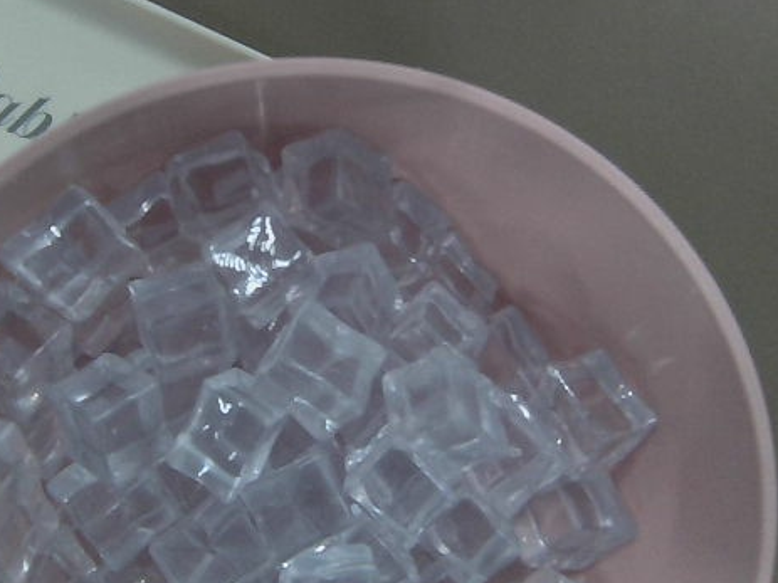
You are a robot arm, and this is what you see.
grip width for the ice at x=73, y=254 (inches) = 1.0
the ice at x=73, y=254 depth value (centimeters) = 18.3
